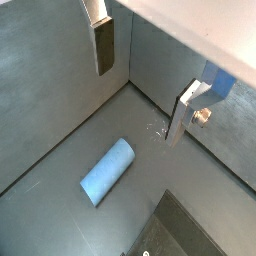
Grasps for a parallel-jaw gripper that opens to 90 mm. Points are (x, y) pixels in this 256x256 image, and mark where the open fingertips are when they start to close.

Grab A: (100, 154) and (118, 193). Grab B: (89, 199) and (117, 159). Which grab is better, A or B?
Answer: A

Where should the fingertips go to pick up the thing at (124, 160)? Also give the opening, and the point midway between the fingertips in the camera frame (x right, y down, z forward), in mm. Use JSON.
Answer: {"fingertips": [[98, 158], [120, 187]], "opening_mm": 62, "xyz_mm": [-29, 61, 295]}

